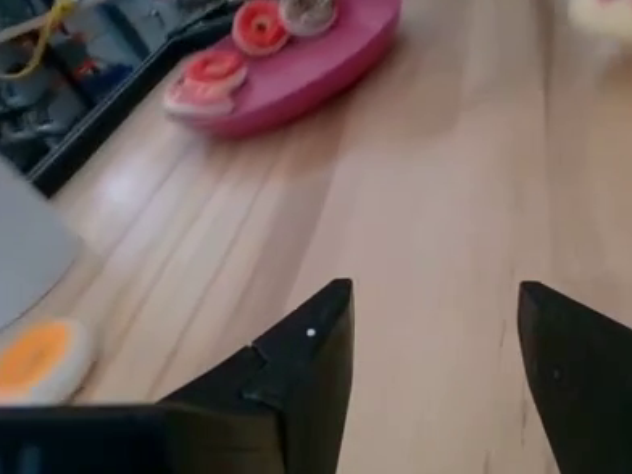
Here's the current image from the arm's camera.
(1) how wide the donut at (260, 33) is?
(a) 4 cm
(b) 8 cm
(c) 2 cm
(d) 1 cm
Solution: a
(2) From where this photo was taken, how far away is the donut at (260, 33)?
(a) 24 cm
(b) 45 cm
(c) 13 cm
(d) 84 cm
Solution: b
